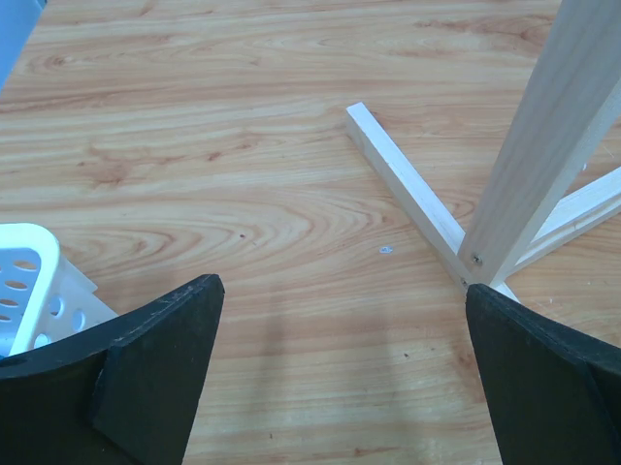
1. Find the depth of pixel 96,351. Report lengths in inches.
3.3 inches
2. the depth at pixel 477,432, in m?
0.187 metres
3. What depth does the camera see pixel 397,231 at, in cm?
24.8 centimetres
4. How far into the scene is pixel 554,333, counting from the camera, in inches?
3.7 inches
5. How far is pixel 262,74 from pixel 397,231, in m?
0.175 metres
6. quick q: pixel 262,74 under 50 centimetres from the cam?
yep
